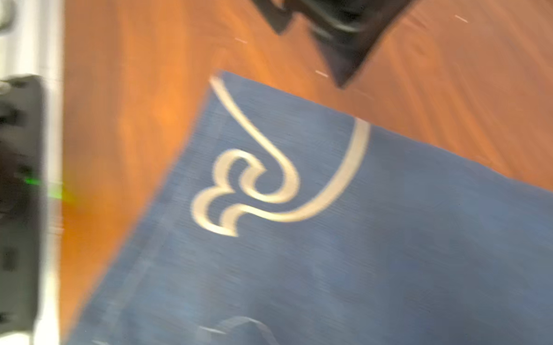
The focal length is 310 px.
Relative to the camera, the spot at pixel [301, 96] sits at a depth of 11.5 in.
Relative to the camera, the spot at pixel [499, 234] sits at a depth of 9.8 in.
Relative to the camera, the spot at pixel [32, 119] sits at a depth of 9.6 in.
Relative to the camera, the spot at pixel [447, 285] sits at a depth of 8.9 in.
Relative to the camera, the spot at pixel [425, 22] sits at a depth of 14.0 in.
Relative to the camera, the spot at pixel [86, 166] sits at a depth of 9.3 in.
